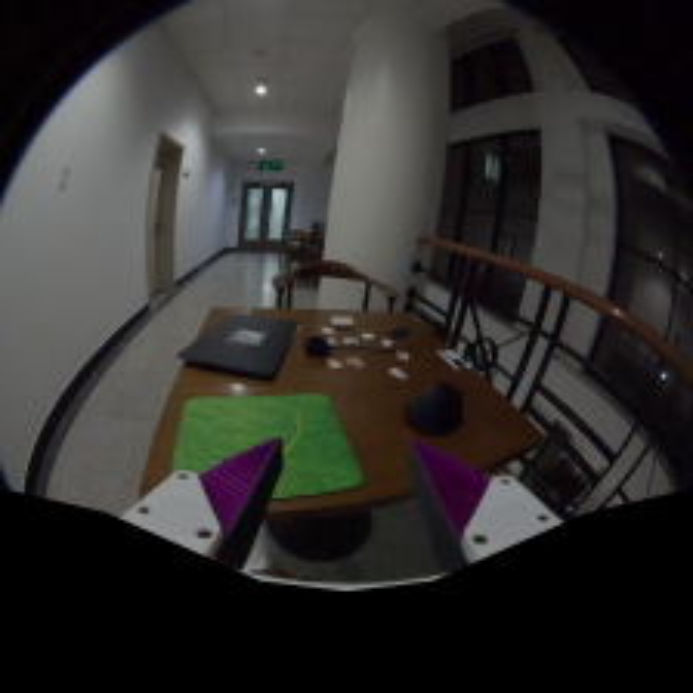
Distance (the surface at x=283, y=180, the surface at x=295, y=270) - 6.02 metres.
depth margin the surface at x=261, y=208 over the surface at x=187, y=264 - 2.38 metres.
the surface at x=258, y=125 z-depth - 3.03 metres.
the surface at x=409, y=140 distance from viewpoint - 1.34 metres.
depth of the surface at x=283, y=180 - 5.91 metres.
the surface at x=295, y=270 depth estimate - 1.46 metres.
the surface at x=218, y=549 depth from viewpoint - 0.06 metres.
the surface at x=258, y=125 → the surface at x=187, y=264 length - 2.61 metres.
